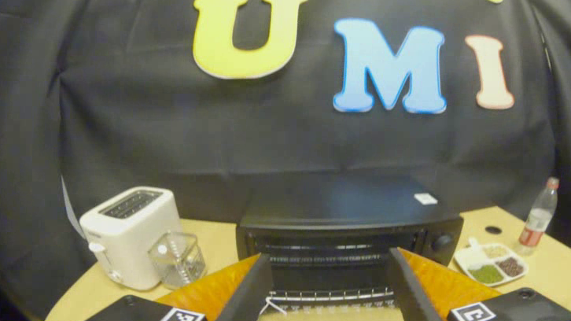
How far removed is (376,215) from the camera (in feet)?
1.170

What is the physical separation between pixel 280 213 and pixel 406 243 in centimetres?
21.3

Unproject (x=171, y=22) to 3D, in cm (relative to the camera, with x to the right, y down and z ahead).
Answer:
(-35.9, -44.8, 58.8)

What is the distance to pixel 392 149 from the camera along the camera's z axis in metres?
0.668

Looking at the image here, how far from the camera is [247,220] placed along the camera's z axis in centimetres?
36.4

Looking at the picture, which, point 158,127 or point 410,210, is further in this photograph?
point 158,127

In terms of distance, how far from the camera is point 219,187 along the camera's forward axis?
699mm

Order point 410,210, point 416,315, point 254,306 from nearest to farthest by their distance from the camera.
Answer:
point 416,315
point 254,306
point 410,210

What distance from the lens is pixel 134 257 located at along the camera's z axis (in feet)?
1.195

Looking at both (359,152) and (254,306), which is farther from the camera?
(359,152)

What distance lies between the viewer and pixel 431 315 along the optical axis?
0.064 metres

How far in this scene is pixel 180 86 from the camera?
63.0cm

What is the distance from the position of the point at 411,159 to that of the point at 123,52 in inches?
38.01

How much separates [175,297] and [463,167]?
84.7cm

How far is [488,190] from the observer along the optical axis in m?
0.675

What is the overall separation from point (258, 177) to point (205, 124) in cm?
21.8

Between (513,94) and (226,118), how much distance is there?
0.975 metres

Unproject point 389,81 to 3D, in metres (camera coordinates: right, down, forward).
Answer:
(0.286, -0.250, 0.624)

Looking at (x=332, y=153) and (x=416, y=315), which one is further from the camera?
(x=332, y=153)

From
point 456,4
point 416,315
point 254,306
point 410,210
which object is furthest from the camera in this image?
point 456,4

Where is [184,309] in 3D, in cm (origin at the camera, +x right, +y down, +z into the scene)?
(-4.3, 6.8, 7.8)

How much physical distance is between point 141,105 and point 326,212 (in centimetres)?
61.2

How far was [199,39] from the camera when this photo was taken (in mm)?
604
